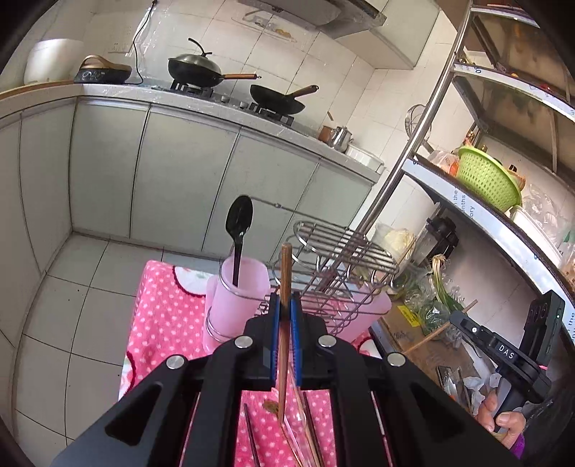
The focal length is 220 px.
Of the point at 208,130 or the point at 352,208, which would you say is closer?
the point at 208,130

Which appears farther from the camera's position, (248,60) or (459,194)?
(248,60)

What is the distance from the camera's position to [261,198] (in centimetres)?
102.3

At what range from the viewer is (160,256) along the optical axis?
3.361 feet

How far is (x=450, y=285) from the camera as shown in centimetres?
56.4

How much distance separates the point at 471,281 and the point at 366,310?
2.117 ft

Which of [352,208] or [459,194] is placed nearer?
[459,194]

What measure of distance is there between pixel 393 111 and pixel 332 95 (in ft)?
1.52

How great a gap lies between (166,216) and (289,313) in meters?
1.00

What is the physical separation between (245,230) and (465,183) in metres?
0.49

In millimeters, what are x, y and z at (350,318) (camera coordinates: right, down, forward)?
(103, 117, 323)

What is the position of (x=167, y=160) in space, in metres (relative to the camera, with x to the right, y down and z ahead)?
(-0.483, -0.343, 0.773)

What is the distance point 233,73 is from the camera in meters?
1.03

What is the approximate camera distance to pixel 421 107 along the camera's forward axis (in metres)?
0.49

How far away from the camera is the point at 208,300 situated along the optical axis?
360 millimetres

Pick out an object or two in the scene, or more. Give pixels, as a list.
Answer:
- wooden chopstick (285, 287)

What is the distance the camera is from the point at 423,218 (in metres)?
0.84

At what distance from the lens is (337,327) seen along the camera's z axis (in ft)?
1.09
